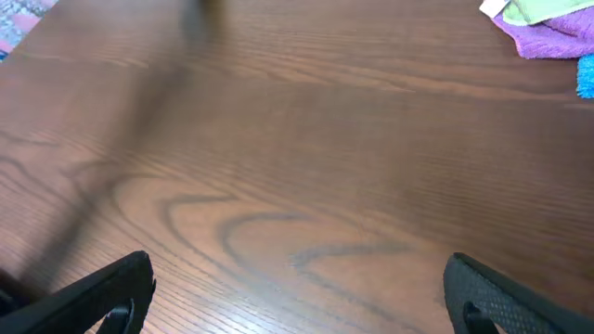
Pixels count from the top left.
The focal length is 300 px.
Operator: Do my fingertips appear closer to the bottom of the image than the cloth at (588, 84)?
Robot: Yes.
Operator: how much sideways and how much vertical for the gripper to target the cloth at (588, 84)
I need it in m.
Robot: 0.281 m to the right, then 0.023 m up.
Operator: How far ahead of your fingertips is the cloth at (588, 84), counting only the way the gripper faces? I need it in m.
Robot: 0.223 m.
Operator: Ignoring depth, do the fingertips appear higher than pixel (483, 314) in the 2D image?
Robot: Yes.
